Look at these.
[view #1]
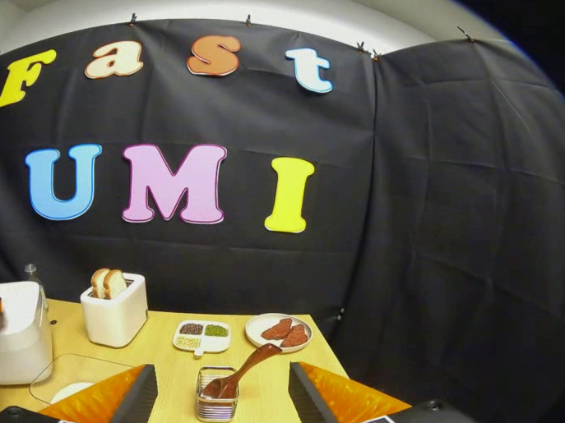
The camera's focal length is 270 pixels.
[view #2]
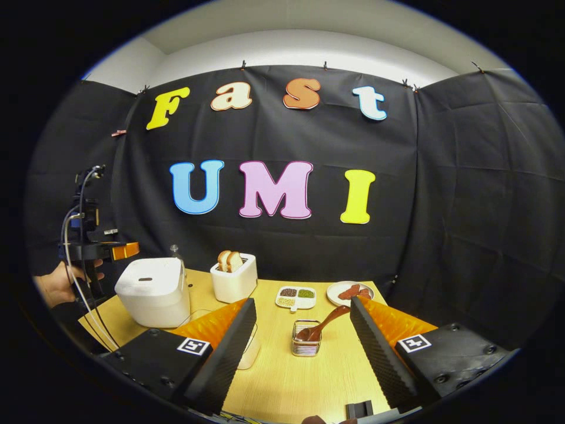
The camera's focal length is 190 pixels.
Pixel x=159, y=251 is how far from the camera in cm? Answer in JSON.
{"result_cm": 93.6}
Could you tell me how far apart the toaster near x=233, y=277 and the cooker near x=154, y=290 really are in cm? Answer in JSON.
{"result_cm": 29.5}
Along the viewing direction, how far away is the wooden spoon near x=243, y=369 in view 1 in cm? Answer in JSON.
{"result_cm": 36.8}
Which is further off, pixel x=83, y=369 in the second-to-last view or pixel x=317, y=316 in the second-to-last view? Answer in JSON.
{"result": "pixel x=317, y=316 in the second-to-last view"}
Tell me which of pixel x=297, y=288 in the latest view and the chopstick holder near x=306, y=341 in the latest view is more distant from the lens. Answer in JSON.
{"result": "pixel x=297, y=288 in the latest view"}
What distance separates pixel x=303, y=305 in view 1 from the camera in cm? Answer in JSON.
{"result_cm": 99.2}
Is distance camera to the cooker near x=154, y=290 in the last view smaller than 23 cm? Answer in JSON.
{"result": false}
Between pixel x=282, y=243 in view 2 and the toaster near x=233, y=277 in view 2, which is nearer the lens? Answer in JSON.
{"result": "toaster near x=233, y=277 in view 2"}
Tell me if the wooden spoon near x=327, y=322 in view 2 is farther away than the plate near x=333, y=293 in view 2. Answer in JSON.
{"result": false}
